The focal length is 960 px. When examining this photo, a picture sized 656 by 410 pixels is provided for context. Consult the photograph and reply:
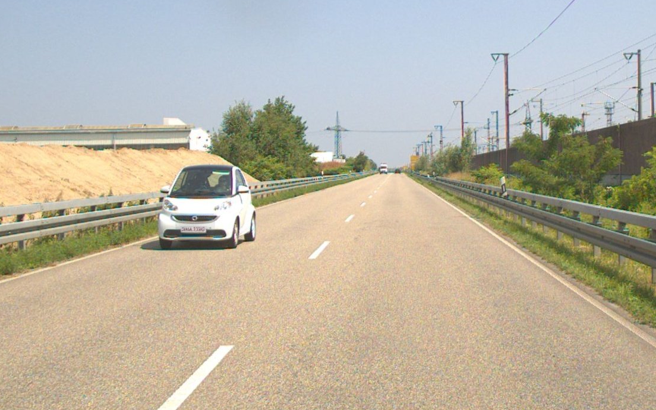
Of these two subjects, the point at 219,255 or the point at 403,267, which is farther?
the point at 219,255

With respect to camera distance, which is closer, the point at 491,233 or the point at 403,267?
the point at 403,267

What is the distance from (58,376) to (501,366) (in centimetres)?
335

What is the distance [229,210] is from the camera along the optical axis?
19688 millimetres

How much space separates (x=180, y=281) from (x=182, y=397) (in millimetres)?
6831

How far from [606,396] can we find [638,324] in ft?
11.0

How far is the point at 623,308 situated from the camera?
10.6 metres

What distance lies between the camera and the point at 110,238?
19.5m

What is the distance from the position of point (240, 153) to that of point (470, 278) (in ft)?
201

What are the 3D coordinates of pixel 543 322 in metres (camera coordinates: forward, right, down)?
(9.61, 2.18, 1.14)

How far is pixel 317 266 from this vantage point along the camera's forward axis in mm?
14993

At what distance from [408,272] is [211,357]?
666 cm

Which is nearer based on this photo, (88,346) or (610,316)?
(88,346)

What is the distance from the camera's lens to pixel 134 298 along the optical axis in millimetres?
11574

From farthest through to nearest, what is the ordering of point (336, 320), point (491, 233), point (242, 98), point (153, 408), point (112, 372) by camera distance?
1. point (242, 98)
2. point (491, 233)
3. point (336, 320)
4. point (112, 372)
5. point (153, 408)

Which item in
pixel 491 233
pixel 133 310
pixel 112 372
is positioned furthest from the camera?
pixel 491 233

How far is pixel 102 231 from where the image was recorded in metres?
19.3

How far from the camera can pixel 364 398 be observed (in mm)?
6545

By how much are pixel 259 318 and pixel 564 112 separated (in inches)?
1331

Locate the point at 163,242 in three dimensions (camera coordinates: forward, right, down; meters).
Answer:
(20.50, -3.42, 0.73)

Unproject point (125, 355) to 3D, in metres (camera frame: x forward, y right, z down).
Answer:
(8.12, -1.65, 1.17)

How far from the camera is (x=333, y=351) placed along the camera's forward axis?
8.17m

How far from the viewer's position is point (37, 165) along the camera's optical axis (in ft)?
101
